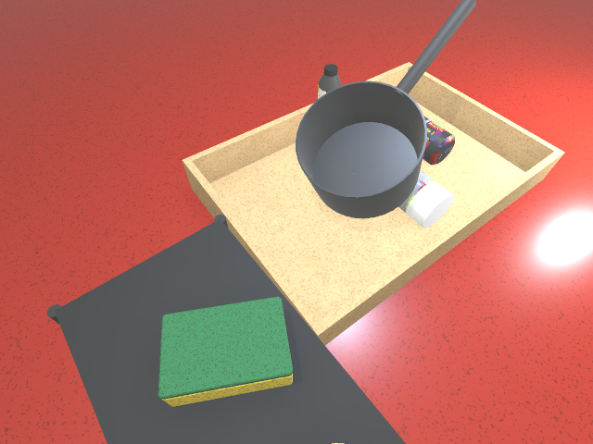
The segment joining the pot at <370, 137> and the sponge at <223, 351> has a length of 50.3 centimetres.
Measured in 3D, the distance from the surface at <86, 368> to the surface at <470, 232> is 59.7 centimetres.
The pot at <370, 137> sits 66.0 centimetres from the camera.
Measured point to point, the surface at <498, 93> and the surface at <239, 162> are 70.6 centimetres apart.
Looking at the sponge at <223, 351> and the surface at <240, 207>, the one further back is the surface at <240, 207>.
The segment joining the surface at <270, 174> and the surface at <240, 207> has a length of 10.4 centimetres.
